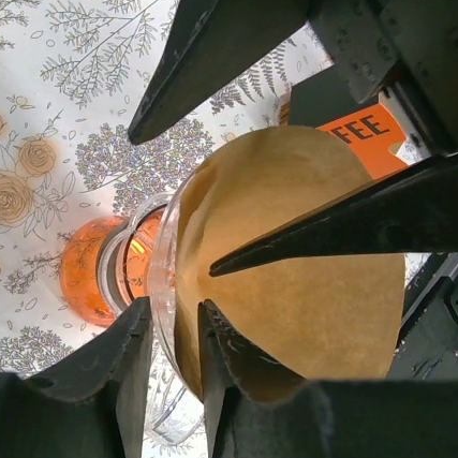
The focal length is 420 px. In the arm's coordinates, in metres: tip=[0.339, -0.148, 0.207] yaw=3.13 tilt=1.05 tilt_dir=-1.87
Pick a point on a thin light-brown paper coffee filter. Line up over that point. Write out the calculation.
Thin light-brown paper coffee filter: pixel (324, 314)
Where the gripper would land: (174, 309)
Offset right in the image ≈ 0.065 m
Offset up in the image ≈ -0.002 m
Image right, in the arm's axes = (cos(yaw), sin(yaw)) = (cos(3.13), sin(3.13)) = (-1.000, 0.012)
Image up, in the arm's axes = (-sin(yaw), cos(yaw)) = (-0.012, -1.000)
Move = offset right * image right + offset up * image up = 0.065 * (-1.000, 0.012) + (-0.002) * (-0.012, -1.000) = (-0.065, 0.003) m
Target = tip + move = (0.339, -0.148) + (-0.065, 0.003) = (0.274, -0.145) m
Length of the move = sqrt((-0.065)^2 + 0.003^2) = 0.065 m
Lined up to begin with (within 0.02 m)? 0.065 >= 0.02, so no
